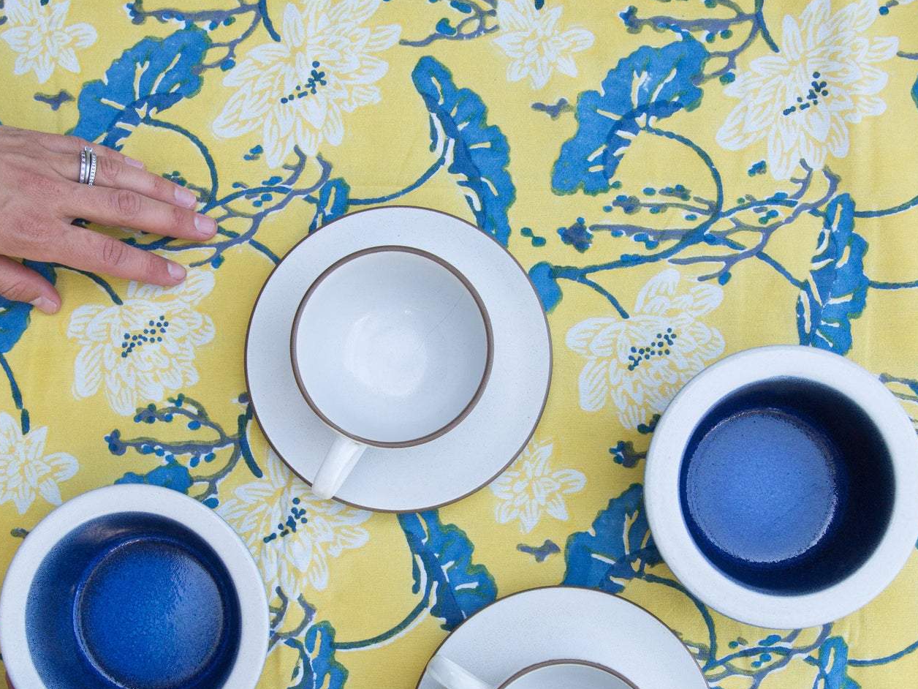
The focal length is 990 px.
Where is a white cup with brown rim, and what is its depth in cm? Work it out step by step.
Pixel: (388, 354)
Endpoints: (322, 494), (433, 258)
Apparent span = sqrt((433 - 322)**2 + (494 - 258)**2) = 261 px
Real span ~ 12.4 cm
Depth = focal length * real span / apparent span = 990 * 12.4 / 261 = 47.0 cm
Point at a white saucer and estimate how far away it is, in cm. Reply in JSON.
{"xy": [536, 644], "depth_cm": 48.2}
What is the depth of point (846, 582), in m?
0.441
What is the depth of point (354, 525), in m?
0.494
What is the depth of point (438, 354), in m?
0.472
